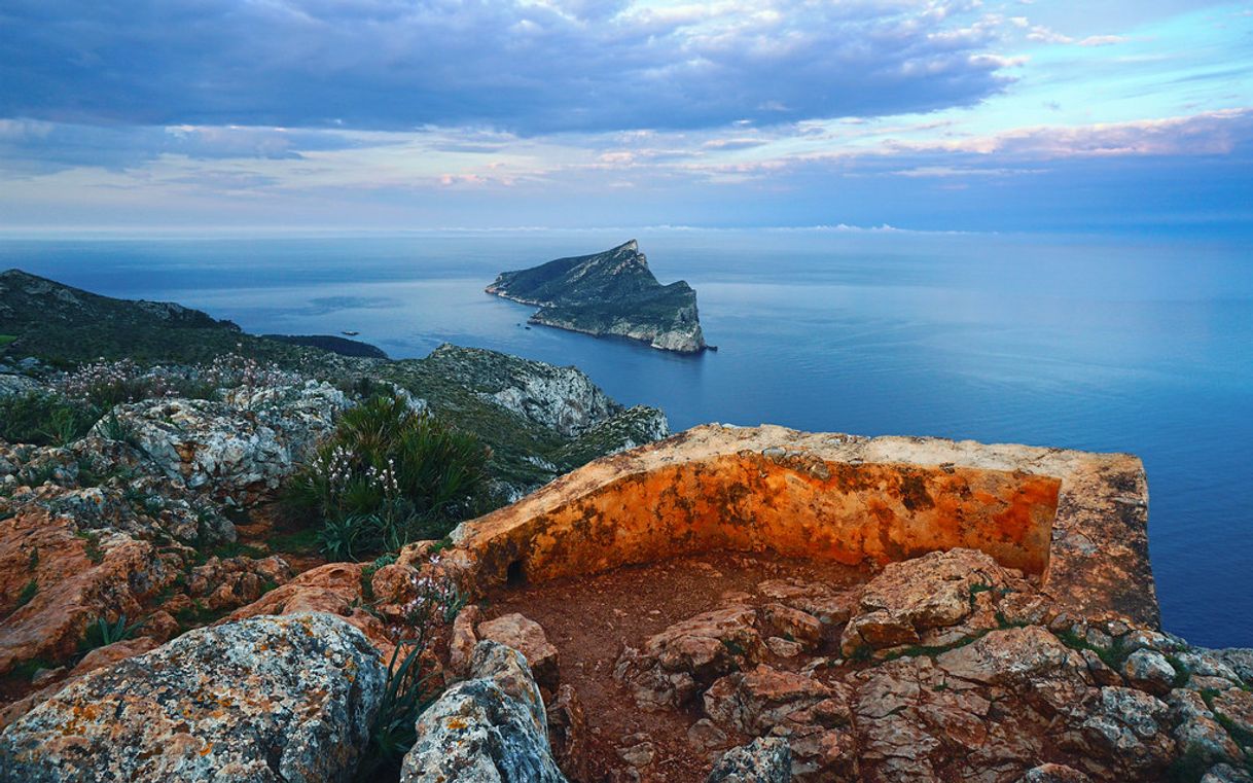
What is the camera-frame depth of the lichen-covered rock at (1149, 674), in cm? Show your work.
Edges: (1123, 662), (1175, 682)
Actual size parallel to the image plane ≈ 29.3 cm
Apparent size = sqrt((1175 - 1123)^2 + (682 - 662)^2) = 56 px
Focal length ≈ 690 px
Depth = focal length * actual size / apparent size = 690 * 29.3 / 56 = 361.0 cm
